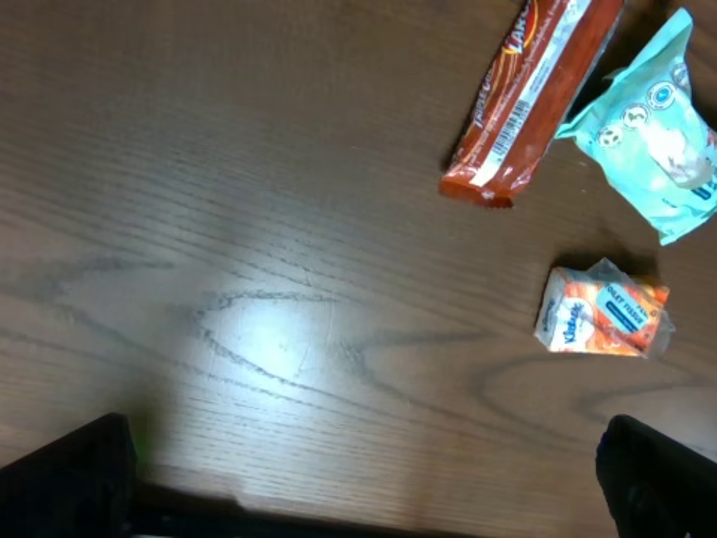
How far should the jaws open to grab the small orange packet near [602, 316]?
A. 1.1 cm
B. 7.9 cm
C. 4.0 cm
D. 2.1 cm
B
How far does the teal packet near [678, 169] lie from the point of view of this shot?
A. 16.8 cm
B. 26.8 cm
B
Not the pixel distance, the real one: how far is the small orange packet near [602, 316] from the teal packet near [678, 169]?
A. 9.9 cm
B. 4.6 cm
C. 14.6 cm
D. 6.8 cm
A
